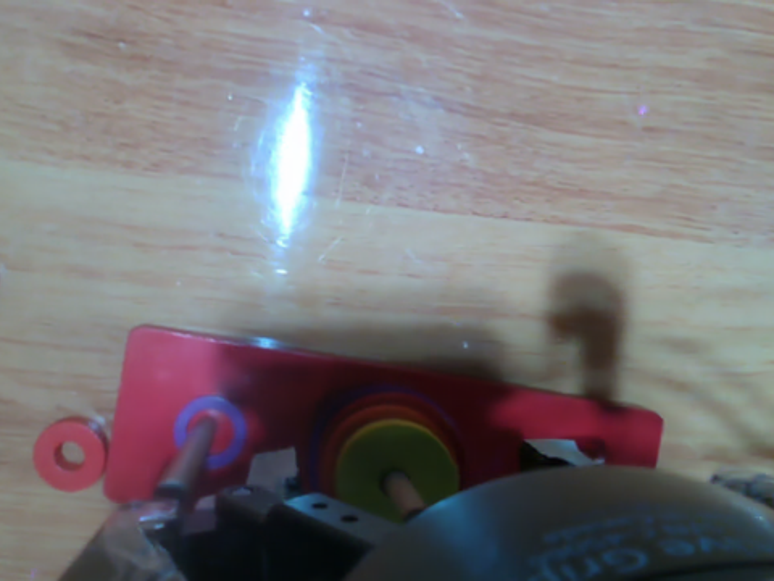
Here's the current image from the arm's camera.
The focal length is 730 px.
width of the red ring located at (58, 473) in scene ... 2.3 centimeters
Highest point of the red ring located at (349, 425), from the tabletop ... 3.6 centimeters
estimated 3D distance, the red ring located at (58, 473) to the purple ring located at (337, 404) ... 9.9 centimeters
